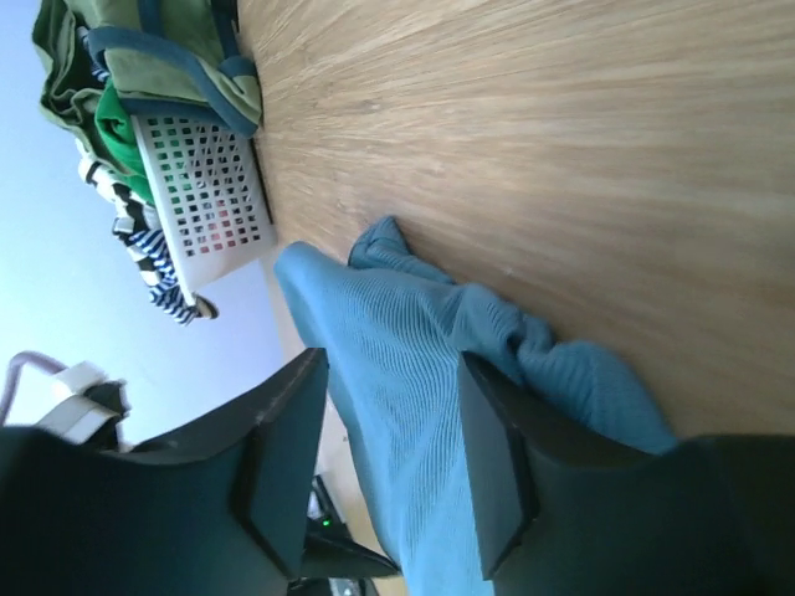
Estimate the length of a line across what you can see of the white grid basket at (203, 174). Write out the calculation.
Real span ≈ 10.5 cm
Edge pixels: (158, 210), (260, 181)
Span in pixels = √((260 − 158)² + (210 − 181)²) = 106 px
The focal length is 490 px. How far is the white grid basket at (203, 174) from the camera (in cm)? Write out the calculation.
Distance from the camera = focal length × real span ÷ span in pixels = 490 × 10.5 ÷ 106 = 48.5 cm
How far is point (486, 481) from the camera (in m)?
0.116
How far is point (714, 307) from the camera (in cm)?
8.4
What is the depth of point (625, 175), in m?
0.094
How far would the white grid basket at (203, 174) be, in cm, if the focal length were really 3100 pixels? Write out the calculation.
Distance from the camera = focal length × real span ÷ span in pixels = 3100 × 10.5 ÷ 106 = 307.1 cm
